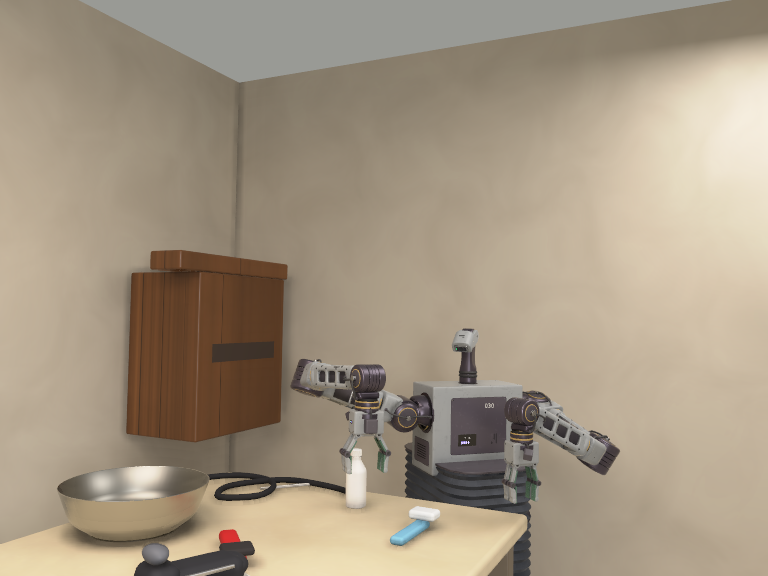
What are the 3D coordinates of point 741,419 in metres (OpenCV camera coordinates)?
(1.376, 0.506, 2.571)

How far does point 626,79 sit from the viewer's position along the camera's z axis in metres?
2.811

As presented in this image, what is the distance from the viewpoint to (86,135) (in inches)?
109.52

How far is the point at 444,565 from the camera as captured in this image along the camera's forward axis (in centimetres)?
154.5

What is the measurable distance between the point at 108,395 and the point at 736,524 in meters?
2.597

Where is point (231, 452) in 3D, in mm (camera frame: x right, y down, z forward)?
(-823, 887, 3605)

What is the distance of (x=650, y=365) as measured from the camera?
2720 mm

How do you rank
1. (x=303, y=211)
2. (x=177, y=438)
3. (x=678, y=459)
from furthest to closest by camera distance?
(x=303, y=211) → (x=177, y=438) → (x=678, y=459)

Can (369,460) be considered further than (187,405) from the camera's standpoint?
Yes

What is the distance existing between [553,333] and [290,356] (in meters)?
1.358

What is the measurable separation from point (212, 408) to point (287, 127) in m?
1.538

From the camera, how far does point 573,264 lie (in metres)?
2.871

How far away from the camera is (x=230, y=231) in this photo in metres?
3.626

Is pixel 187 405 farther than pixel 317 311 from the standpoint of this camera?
No

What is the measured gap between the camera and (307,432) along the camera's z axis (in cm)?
340.5

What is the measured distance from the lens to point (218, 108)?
3.539m

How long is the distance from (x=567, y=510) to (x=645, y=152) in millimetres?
1537

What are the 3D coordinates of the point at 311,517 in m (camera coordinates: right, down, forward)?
(-0.205, 0.650, 1.893)

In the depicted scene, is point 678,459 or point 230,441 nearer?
point 678,459

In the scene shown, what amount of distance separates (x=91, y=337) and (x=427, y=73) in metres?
1.938

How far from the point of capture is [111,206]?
2.898 meters

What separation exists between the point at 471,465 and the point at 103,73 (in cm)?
221.7

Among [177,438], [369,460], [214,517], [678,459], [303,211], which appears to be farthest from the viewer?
[303,211]
